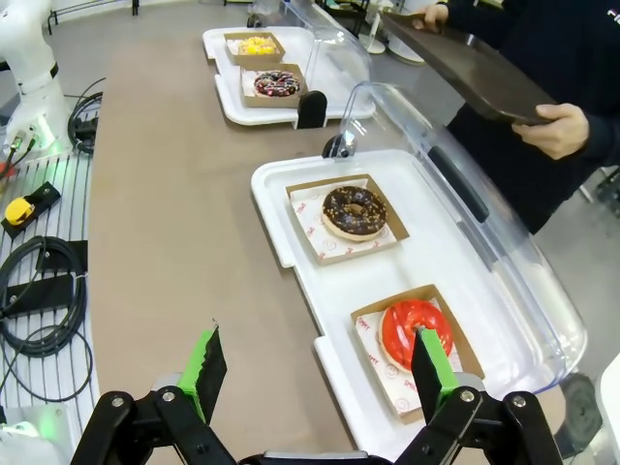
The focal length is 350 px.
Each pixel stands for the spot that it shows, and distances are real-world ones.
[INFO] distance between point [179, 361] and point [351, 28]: 3.24 meters
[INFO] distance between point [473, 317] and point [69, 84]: 2.86 meters
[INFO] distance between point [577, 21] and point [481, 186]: 0.46 meters
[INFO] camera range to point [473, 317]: 0.46 meters
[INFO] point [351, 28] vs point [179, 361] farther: point [351, 28]
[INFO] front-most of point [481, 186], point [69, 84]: point [481, 186]
